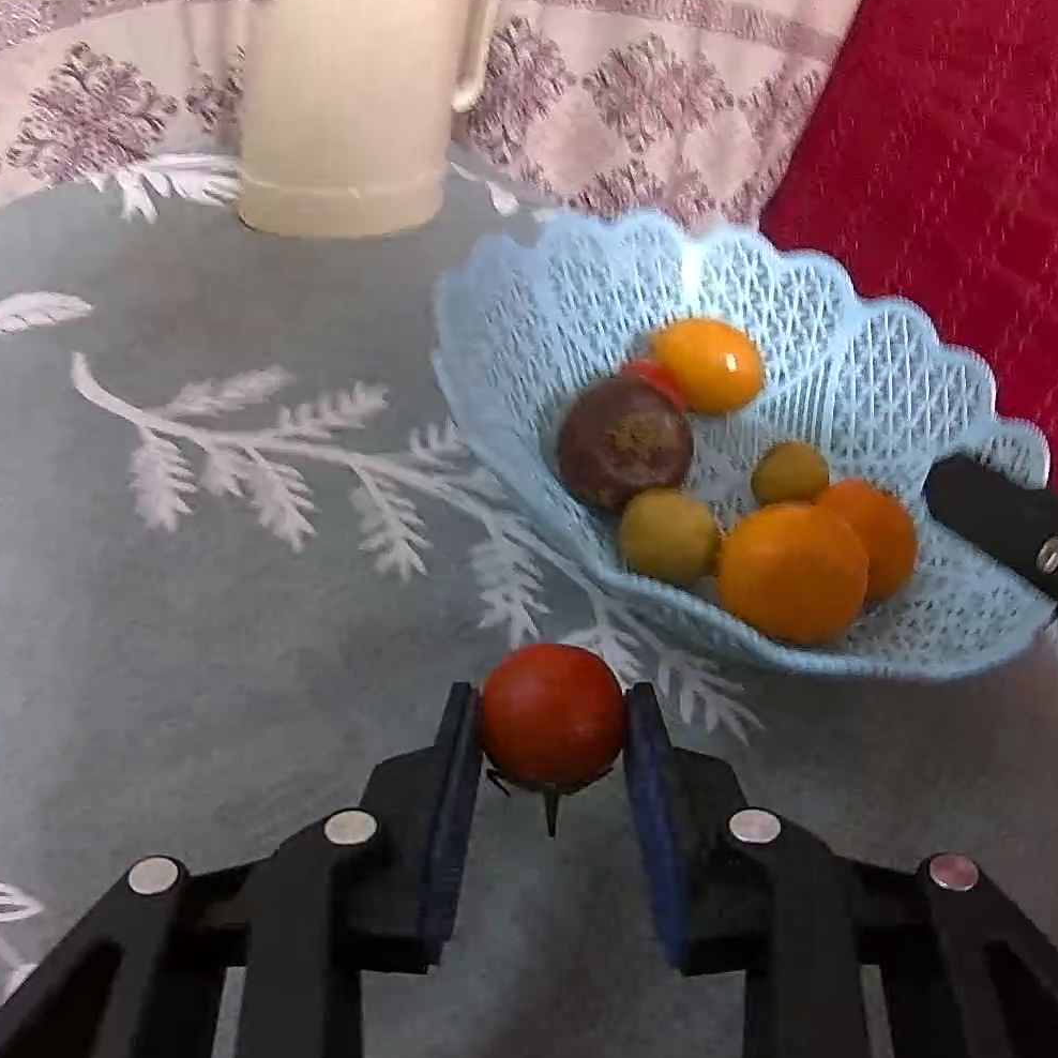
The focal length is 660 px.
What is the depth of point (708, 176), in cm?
80.2
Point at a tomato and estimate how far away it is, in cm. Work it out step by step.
Location: (552, 714)
Opposite edges: (496, 781), (606, 662)
Span in pixels = √((606 - 496)² + (781 - 662)²) = 162 px
Physical span ≈ 2.8 cm
Distance = focal length × physical span / span in pixels = 660 × 2.8 / 162 = 11.4 cm
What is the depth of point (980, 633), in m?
0.151
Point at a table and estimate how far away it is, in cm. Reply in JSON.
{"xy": [126, 675], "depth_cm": 13.9}
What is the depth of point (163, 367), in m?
0.215
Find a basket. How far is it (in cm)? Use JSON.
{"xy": [555, 311], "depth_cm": 23.4}
